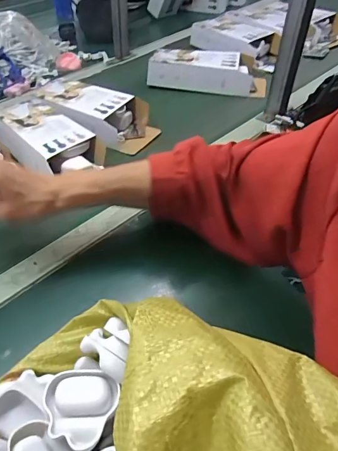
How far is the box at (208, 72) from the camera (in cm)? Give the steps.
Edges: (147, 70), (252, 76)
Physical size ≈ 23.1 cm
Apparent size = √((252 − 147)² + (76 − 70)²) = 105 px
Focal length ≈ 360 px
Depth = focal length × physical size ÷ apparent size = 360 × 23.1 ÷ 105 = 79.2 cm
